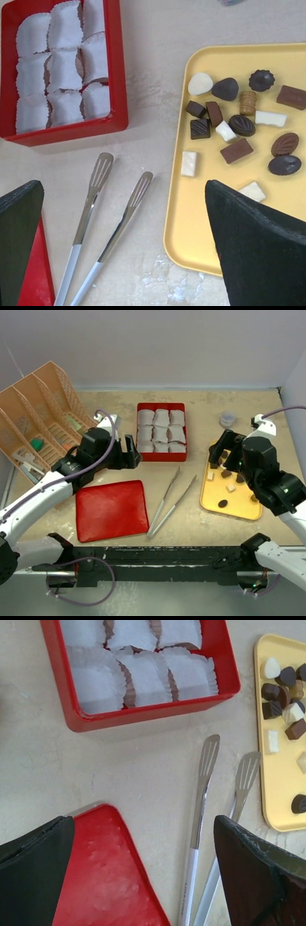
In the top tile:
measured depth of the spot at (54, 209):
44.0 centimeters
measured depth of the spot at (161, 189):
40.0 centimeters
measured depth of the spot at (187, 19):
43.4 centimeters
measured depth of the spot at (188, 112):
39.2 centimeters
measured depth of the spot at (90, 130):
40.9 centimeters
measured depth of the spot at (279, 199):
35.8 centimeters
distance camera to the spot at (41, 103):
45.8 centimeters
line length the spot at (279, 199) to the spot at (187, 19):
29.3 centimeters
